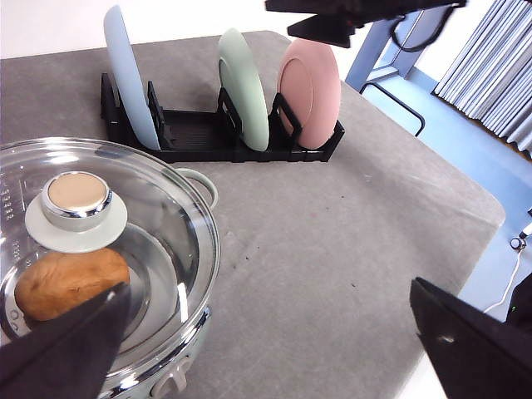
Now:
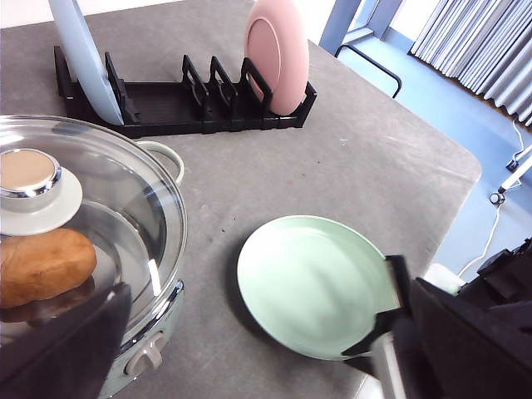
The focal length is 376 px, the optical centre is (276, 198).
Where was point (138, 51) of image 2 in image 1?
[177, 81]
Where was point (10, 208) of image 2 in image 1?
[61, 226]
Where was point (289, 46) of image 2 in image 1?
[322, 85]
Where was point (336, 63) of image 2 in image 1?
[362, 101]
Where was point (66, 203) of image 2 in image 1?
[112, 225]
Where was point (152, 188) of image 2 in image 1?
[189, 215]
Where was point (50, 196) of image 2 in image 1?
[98, 218]
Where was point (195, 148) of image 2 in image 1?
[225, 175]
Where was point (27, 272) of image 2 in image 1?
[66, 287]
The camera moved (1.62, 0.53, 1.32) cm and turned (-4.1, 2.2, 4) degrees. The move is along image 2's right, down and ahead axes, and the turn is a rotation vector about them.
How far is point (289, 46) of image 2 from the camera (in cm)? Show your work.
In image 1: (322, 85)
Lens distortion: small
With the camera's turn undone = (322, 85) rotated by (4.1, -2.2, -4) degrees = (299, 53)
Disparity in x = 299 - 289 = 10 px
Pixels from centre = 299 - 276 = 23 px
Depth = (focal length · move right - pixels from centre · move ahead) / disparity = (376 · 1.62 - 23 · 1.32) / 10 = (609.12 - 30.36) / 10 = 578.76 / 10 = 57.9 cm
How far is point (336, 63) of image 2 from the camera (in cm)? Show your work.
In image 1: (362, 101)
Lens distortion: small
With the camera's turn undone = (362, 101) rotated by (4.1, -2.2, -4) degrees = (341, 67)
Disparity in x = 341 - 336 = 5 px, too small to triangulate
Depth by eye ≈ 97.2 cm
